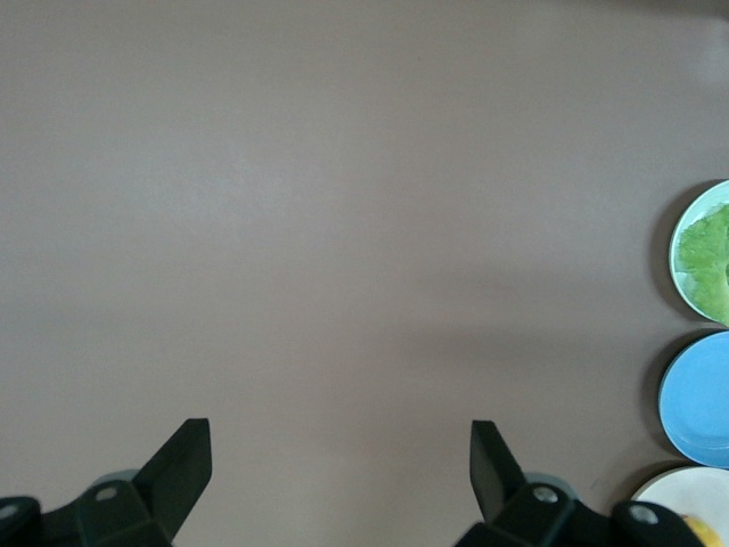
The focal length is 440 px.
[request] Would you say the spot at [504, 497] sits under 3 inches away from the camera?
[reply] No.
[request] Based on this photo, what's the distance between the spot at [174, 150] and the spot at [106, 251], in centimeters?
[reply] 17.0 centimeters.
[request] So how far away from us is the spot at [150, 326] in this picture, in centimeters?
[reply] 62.2 centimeters.
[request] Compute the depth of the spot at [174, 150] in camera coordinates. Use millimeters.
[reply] 595 millimeters.
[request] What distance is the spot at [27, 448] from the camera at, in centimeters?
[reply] 64.2 centimeters.
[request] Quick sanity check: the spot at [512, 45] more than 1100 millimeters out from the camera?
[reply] No.
